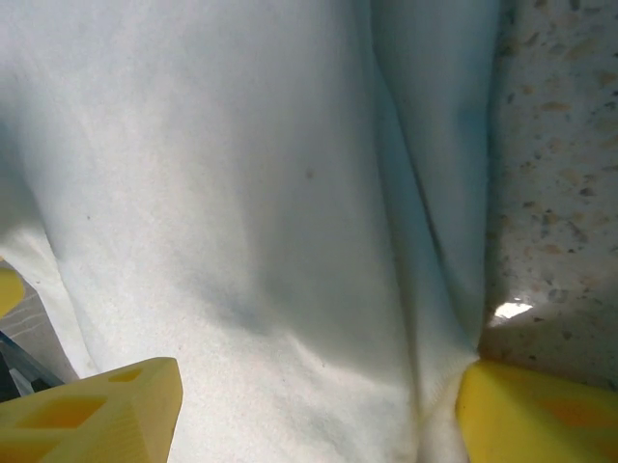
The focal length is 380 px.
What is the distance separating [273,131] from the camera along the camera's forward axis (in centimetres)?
10.3

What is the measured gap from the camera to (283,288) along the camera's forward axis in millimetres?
121

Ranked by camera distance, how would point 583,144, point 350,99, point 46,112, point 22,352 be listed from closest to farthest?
point 583,144 < point 350,99 < point 46,112 < point 22,352

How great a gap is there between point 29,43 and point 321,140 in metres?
0.143

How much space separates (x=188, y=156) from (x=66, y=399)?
0.080m

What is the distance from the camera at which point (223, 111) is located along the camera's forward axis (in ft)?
0.363

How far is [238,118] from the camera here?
0.108m

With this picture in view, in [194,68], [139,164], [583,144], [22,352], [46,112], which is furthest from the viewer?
[22,352]

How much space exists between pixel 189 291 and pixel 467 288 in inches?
4.11

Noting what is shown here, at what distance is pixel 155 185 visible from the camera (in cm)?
14.0

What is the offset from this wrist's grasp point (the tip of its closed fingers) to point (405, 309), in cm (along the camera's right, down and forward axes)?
(2.3, -1.6, 0.4)

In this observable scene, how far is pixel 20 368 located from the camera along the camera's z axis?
56.1 cm

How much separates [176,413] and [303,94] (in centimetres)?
8.4

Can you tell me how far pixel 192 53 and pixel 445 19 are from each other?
73 millimetres

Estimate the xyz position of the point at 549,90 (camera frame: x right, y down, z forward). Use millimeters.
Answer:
(41, -25, 65)

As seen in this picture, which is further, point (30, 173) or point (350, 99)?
point (30, 173)

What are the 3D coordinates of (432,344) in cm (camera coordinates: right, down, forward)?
(3.0, 2.7, 9.3)

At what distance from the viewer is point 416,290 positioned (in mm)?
93

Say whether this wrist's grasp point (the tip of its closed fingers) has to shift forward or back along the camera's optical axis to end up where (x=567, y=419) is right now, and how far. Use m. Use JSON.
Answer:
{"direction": "back", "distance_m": 0.023}

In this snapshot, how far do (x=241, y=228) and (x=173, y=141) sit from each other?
0.125 feet

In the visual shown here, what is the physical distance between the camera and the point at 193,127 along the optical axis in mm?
120

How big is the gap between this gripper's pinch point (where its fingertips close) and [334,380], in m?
0.029

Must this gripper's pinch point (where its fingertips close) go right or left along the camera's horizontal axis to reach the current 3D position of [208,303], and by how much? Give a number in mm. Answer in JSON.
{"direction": "left", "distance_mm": 41}

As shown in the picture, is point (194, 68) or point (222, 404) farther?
point (222, 404)

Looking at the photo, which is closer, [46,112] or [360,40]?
[360,40]

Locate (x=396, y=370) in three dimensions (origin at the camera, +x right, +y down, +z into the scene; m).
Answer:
(0.023, 0.037, 0.102)

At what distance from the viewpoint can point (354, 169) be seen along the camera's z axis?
0.302 feet
